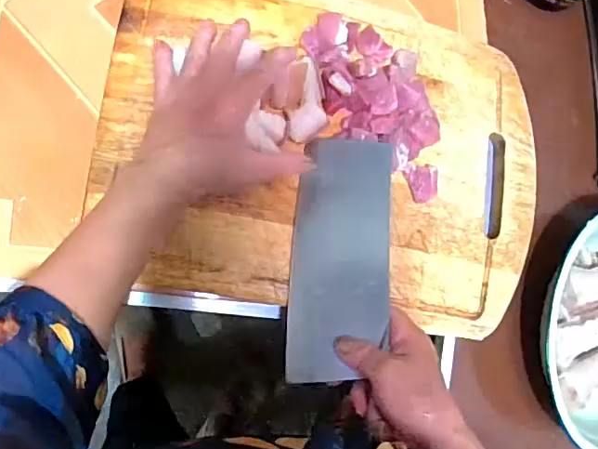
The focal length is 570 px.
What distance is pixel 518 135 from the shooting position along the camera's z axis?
0.526m

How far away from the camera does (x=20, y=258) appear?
417 millimetres

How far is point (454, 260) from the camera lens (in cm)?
49.5

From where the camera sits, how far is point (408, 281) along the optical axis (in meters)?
0.480

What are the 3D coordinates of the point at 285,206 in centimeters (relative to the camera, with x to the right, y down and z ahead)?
(-1.0, -1.5, 46.4)

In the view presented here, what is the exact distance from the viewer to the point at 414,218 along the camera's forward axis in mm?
488

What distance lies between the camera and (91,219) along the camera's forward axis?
349mm

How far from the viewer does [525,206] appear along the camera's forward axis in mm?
521

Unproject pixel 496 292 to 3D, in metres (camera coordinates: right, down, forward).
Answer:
(0.184, 0.056, 0.504)

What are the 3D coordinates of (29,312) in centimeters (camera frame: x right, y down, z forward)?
(-14.8, 4.7, 28.9)

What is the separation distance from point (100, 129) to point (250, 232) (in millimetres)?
144

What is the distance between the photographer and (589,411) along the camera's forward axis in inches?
19.80

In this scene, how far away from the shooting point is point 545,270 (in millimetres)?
552
